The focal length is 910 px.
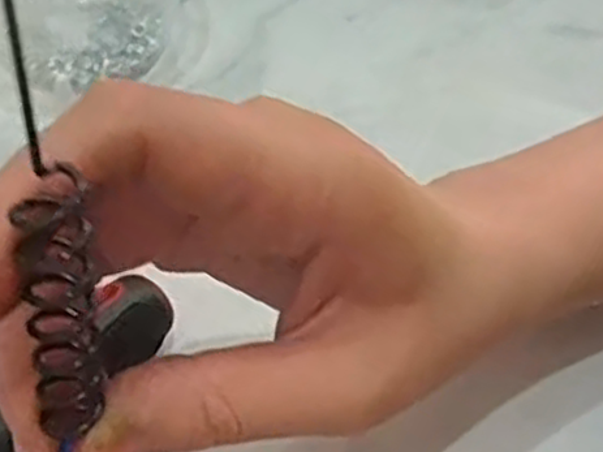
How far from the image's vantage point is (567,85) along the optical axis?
0.406 meters

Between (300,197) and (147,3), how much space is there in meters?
0.271

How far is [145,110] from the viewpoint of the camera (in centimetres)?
15.6

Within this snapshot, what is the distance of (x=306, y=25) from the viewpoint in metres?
0.418

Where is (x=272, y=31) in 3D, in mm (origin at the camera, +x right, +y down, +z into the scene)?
(-13, -88, 413)

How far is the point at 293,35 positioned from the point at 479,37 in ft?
0.283

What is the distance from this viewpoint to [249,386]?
18.0 cm

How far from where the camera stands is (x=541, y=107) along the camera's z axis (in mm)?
398

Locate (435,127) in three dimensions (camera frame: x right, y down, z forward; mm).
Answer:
(57, -42, 393)

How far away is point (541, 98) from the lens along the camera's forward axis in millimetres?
401

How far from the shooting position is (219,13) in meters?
0.418

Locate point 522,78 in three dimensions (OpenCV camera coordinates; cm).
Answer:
(9.7, -6.5, 40.8)

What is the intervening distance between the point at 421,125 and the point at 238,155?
0.242 m

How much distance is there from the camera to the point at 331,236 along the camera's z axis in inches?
6.94

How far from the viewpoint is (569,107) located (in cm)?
39.8
